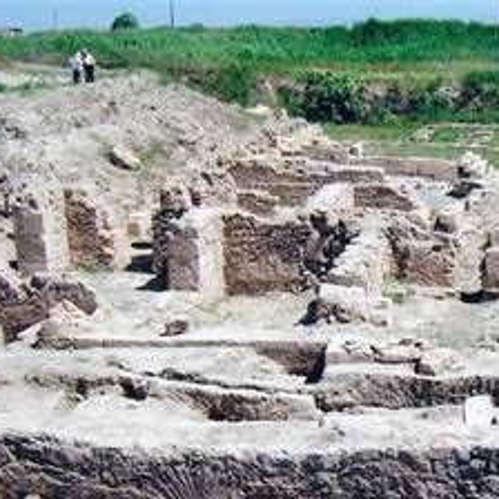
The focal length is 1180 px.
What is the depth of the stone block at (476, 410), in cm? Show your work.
Edges: (462, 410), (494, 410)
Real span ≈ 27.7 cm
Span in the image = 494 - 462 = 32 px
Depth = focal length · real span / span in the image = 1180 · 27.7 / 32 = 1021.4 cm
